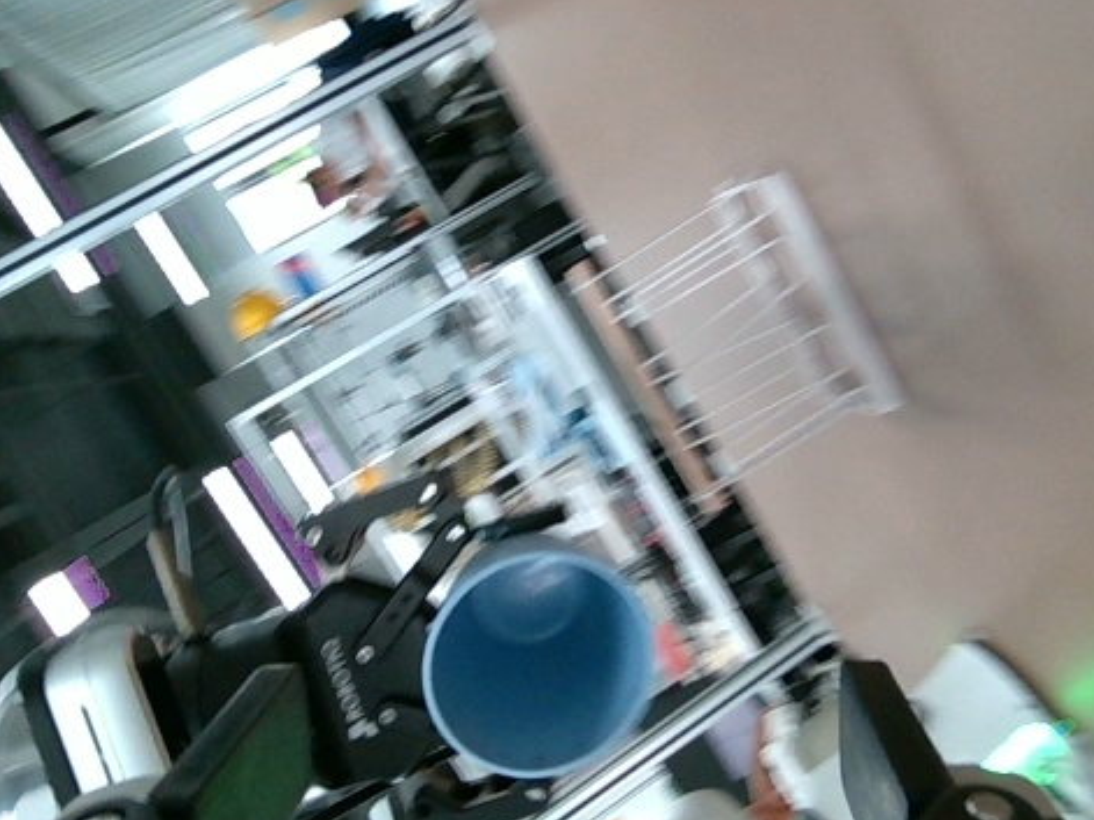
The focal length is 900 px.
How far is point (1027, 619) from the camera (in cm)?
80.1
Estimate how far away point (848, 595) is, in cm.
132.9
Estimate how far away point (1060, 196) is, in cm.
46.7
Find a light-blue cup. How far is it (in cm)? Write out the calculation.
Pixel: (512, 716)
Endpoints: (442, 609), (640, 717)
Apparent span = sqrt((640 - 442)^2 + (717 - 609)^2) = 226 px
Real span ≈ 8.1 cm
Distance = focal length * real span / apparent span = 900 * 8.1 / 226 = 32.3 cm
